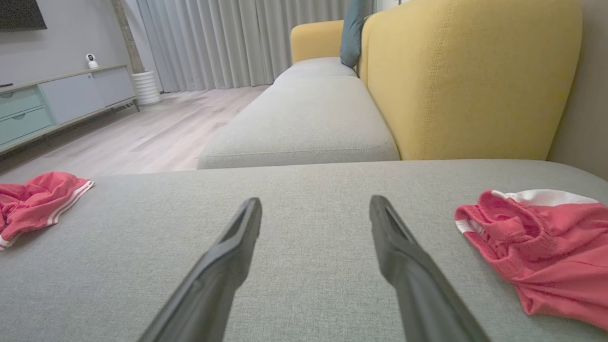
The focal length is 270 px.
distance from camera to the spot at x=69, y=89? Tell me briefly.

The distance between the lens and the spot at x=69, y=89 is 2196 mm.

Is the spot at x=518, y=288 more remote from the camera than the cabinet seen at x=33, y=107?

no

Quick one: depth of the spot at x=165, y=283? Tell me briefly.

The camera sees the spot at x=165, y=283 at a depth of 284 mm.

The spot at x=37, y=26 — depth? Tell me briefly.

Seen from the camera, the spot at x=37, y=26 lies at a depth of 2208 mm.

